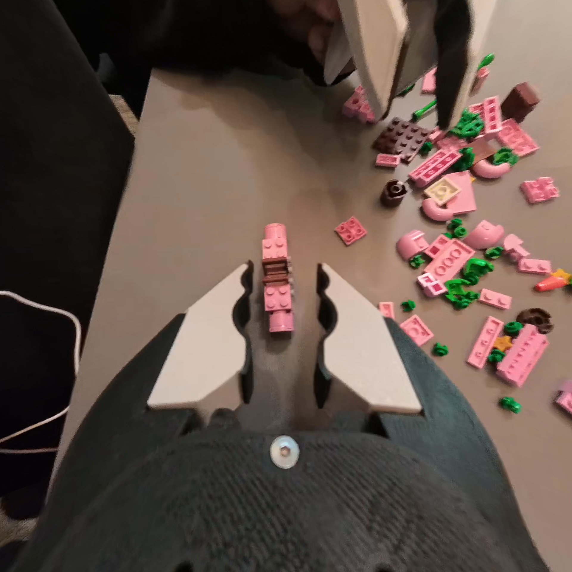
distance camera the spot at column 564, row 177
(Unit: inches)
From the viewpoint of this photo, the spot at column 564, row 177 is 7 inches away.
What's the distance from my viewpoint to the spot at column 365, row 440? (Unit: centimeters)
Seen from the camera, the spot at column 365, row 440 lies at a depth of 5 centimeters.
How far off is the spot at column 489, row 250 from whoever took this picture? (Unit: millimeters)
The spot at column 489, row 250 has a depth from the camera of 156 millimeters.
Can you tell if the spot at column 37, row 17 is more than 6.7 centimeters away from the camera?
Yep
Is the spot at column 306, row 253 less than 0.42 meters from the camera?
Yep
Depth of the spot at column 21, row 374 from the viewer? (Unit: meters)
The spot at column 21, row 374 has a depth from the camera of 0.15 meters.
